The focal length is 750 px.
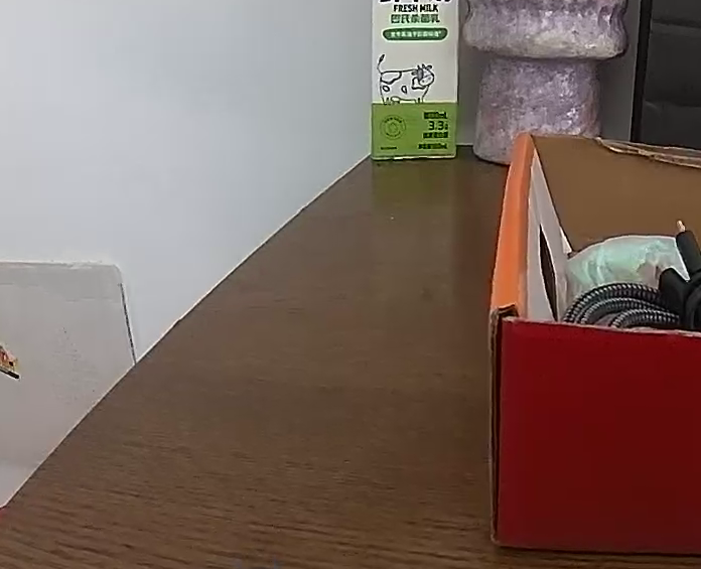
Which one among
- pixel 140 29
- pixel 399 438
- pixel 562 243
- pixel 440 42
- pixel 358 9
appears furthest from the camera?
pixel 140 29

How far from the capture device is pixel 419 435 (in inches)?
10.10

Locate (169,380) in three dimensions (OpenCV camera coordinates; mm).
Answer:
(-77, 38, 308)

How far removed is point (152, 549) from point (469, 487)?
101mm

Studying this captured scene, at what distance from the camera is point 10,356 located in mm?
1013

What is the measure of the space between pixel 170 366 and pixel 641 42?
0.437m

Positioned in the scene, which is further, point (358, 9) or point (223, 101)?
point (223, 101)

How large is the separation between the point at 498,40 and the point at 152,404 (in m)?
0.404

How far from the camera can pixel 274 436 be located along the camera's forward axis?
263 mm

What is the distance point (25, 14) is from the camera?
811mm

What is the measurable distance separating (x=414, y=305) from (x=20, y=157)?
71.9 centimetres

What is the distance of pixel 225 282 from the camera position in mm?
403

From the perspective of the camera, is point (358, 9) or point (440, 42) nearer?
point (440, 42)

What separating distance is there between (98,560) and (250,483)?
0.186 ft

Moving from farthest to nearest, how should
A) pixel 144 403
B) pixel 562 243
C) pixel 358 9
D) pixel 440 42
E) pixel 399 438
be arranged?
pixel 358 9
pixel 440 42
pixel 562 243
pixel 144 403
pixel 399 438

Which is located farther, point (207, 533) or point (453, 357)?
point (453, 357)

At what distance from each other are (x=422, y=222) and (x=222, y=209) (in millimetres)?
397

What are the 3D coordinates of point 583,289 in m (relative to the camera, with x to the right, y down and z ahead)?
(0.079, 0.001, 0.250)

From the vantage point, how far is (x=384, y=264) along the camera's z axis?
0.411 m

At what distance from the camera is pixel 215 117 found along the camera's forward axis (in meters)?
0.787

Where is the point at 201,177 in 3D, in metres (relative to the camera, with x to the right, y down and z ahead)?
(-0.166, -0.119, 0.818)

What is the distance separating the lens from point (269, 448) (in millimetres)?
256

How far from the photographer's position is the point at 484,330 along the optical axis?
33.0cm
